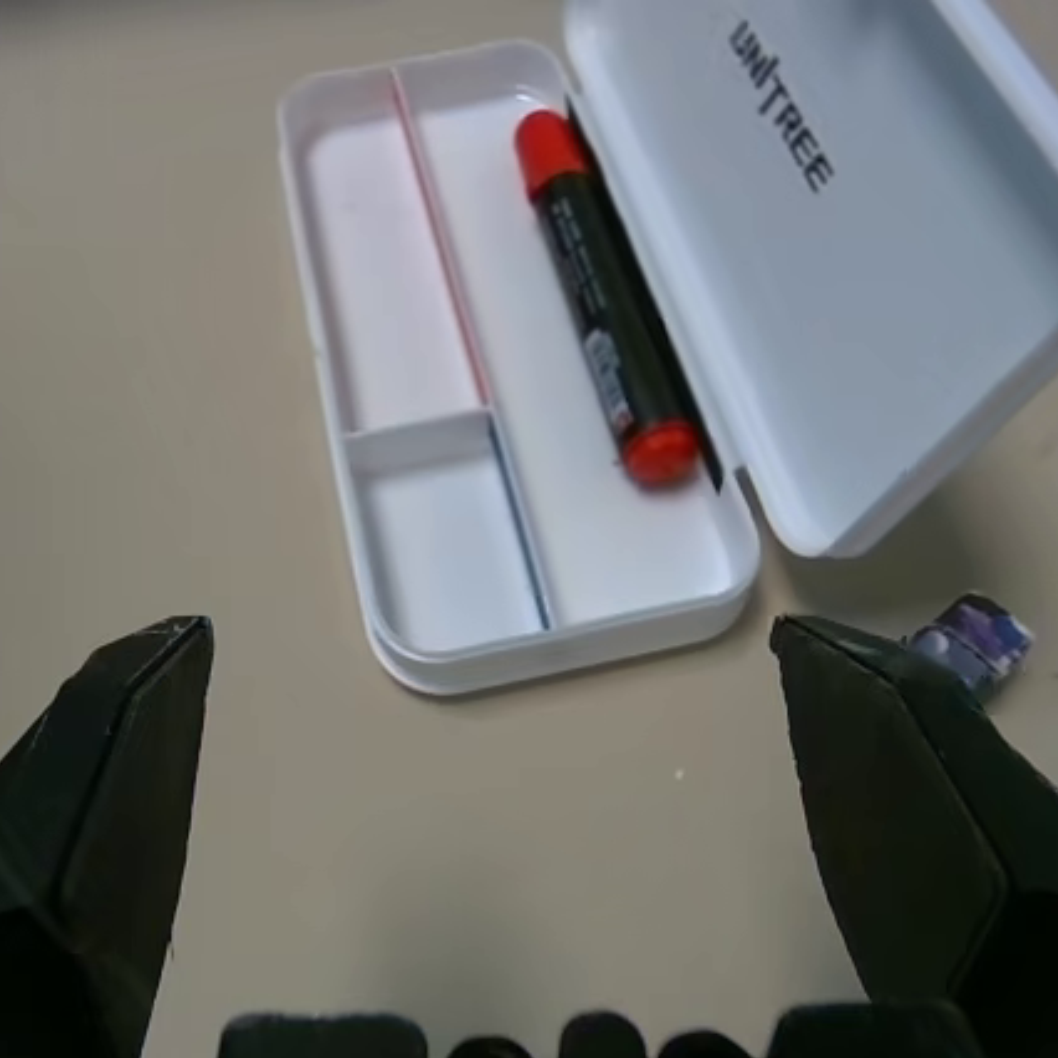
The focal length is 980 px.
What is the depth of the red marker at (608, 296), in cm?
23.5
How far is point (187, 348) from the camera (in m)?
0.284
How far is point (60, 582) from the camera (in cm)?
25.1
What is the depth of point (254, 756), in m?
0.224
